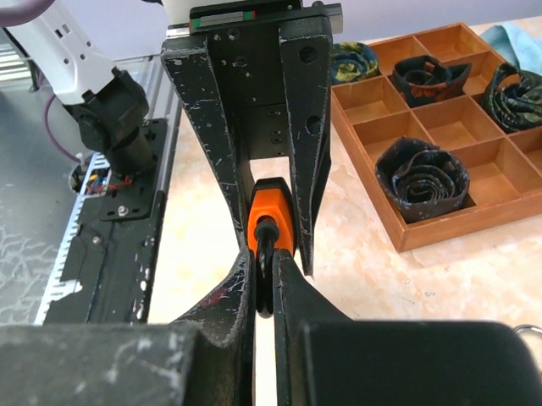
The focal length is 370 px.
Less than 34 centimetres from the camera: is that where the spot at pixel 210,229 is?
nope
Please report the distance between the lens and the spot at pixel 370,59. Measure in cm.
about 55.5 centimetres
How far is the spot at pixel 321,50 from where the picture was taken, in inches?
about 5.9 inches
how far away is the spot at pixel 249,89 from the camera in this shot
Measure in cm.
about 18.6 centimetres
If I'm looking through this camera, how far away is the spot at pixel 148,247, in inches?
about 18.6 inches
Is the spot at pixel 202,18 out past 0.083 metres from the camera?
yep
